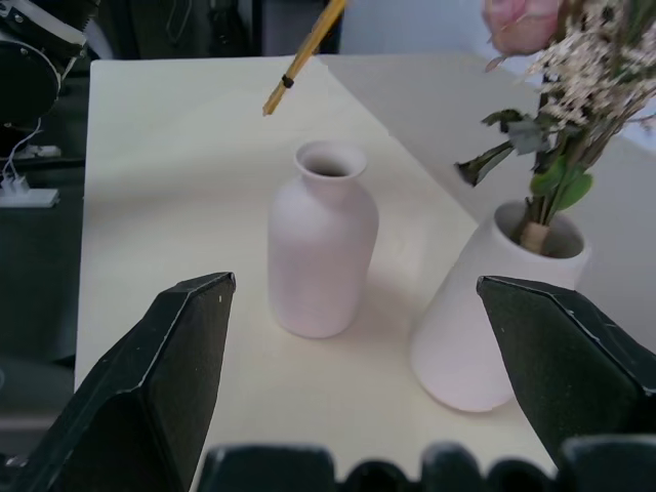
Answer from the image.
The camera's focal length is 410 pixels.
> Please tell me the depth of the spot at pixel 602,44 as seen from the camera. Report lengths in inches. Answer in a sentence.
The spot at pixel 602,44 appears at a camera distance of 6.5 in.
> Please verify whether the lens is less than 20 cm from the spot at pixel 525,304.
yes
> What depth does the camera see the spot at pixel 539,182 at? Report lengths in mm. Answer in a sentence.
The distance from the camera to the spot at pixel 539,182 is 207 mm.
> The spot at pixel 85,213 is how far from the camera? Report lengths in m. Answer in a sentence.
From the viewpoint of this photo, the spot at pixel 85,213 is 0.410 m away.
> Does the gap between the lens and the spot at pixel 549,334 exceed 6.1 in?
no
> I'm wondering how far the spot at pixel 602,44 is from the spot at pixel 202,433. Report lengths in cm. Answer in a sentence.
The straight-line distance between the spot at pixel 202,433 and the spot at pixel 602,44 is 20.3 cm.
